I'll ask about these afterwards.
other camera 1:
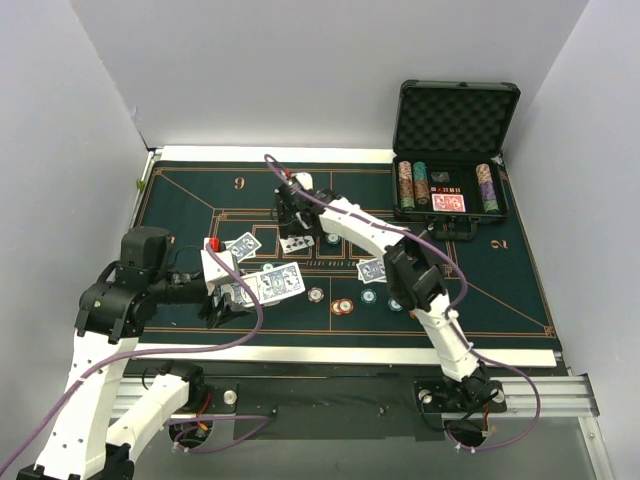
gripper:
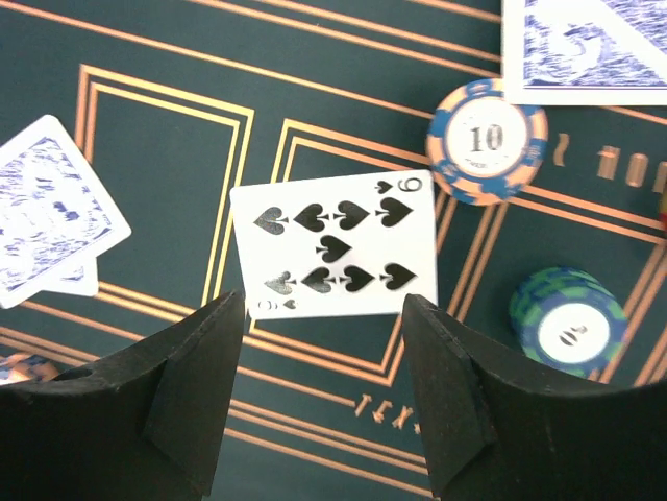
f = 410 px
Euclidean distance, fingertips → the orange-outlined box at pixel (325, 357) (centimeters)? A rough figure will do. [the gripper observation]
6 cm
